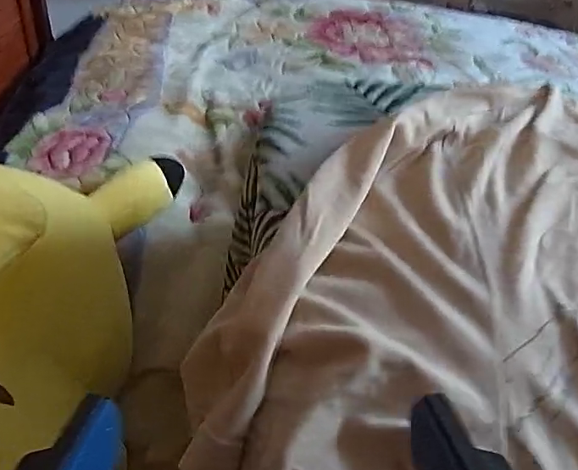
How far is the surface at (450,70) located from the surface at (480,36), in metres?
0.269
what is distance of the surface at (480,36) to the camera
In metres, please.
1.132
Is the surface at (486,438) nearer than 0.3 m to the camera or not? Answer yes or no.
yes
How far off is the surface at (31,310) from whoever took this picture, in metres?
0.304
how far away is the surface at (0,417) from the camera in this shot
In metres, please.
0.251
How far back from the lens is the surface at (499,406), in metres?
0.141
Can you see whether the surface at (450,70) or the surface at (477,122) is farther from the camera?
surface at (450,70)
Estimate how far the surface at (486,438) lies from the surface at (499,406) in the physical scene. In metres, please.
0.012
